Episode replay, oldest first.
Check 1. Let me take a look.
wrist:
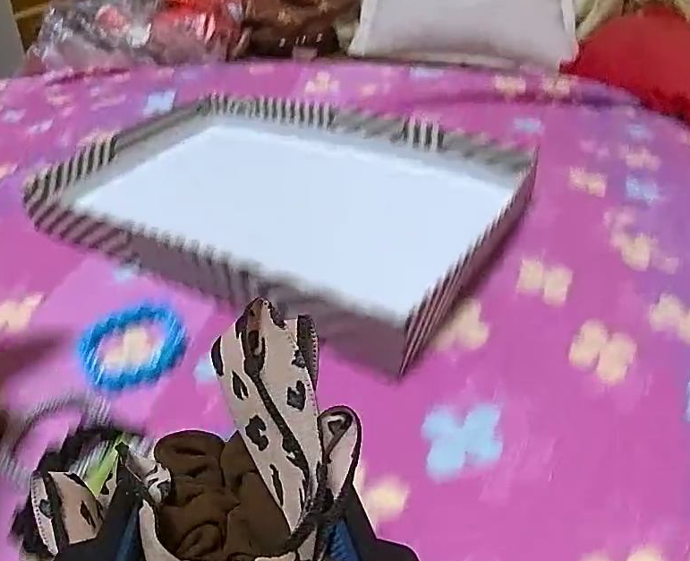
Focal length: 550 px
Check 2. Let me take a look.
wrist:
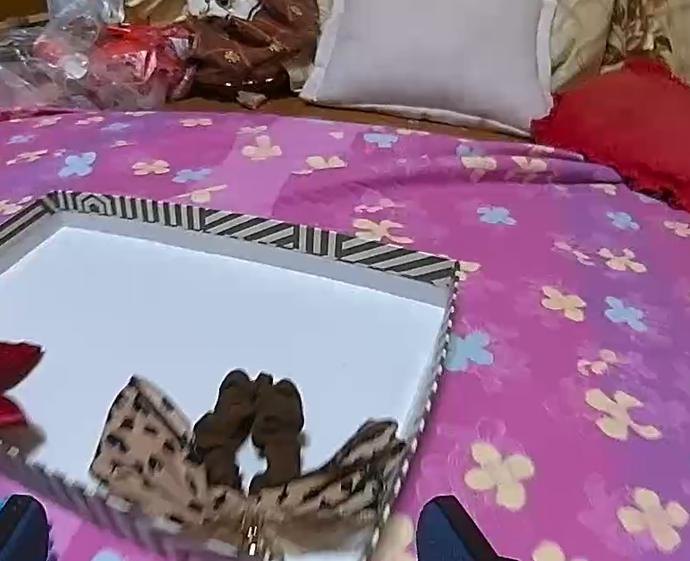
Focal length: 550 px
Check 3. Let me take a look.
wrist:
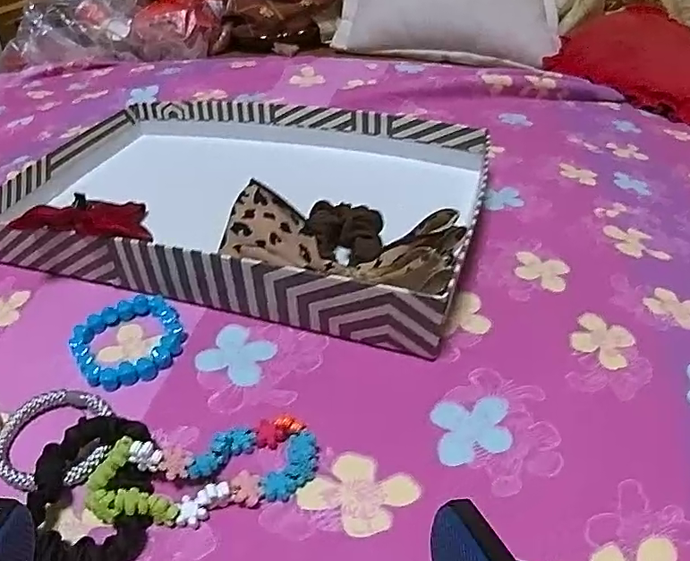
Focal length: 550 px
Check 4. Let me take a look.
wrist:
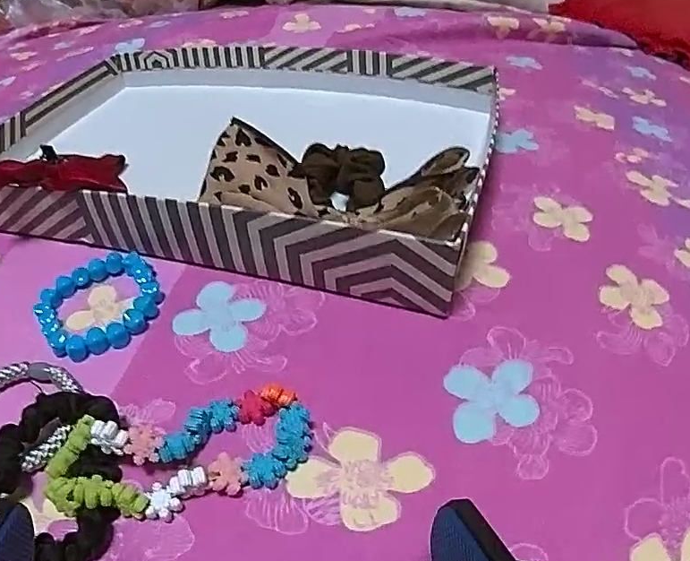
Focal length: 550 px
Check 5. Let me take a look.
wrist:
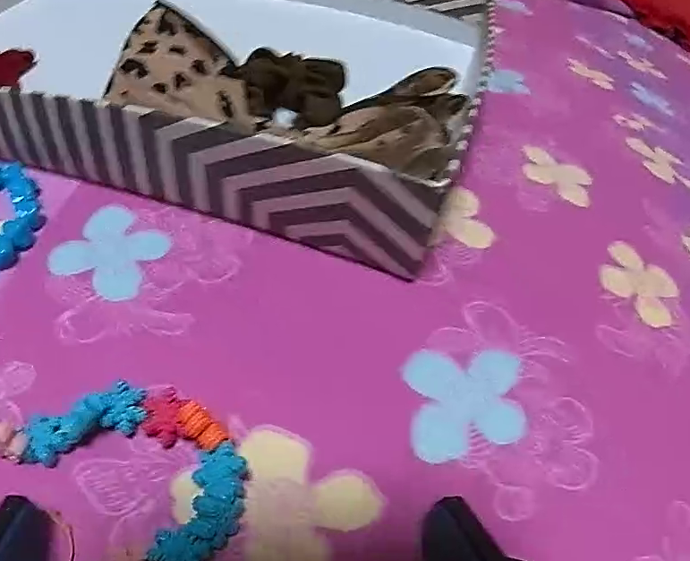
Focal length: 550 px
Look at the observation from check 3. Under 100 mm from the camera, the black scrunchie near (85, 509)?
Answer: no
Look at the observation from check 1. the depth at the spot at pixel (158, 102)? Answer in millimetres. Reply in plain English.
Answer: The camera is 657 mm from the spot at pixel (158, 102).
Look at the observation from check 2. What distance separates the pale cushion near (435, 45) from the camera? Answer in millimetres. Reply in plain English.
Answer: Its depth is about 855 mm.
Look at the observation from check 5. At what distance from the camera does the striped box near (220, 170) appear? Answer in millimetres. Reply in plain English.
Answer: 162 mm, roughly.
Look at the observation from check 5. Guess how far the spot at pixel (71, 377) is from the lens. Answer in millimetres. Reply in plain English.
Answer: I'd estimate 130 mm.
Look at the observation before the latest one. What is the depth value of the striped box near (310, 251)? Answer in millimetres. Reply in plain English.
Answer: Roughly 224 mm from the viewpoint.
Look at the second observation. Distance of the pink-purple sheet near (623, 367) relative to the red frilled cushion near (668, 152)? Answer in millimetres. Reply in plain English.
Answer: Around 444 mm, point to point.
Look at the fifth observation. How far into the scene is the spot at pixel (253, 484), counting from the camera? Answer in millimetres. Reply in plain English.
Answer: It's roughly 120 mm from the lens.
